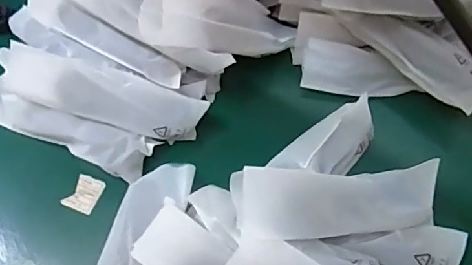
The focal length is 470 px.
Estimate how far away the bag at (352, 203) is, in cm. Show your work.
Edges: (242, 204), (433, 196)
Actual size ≈ 13.5 cm
Size in the image = √((433 - 242)² + (204 - 196)²) = 191 px
Depth = focal length · actual size / size in the image = 470 · 13.5 / 191 = 33.2 cm
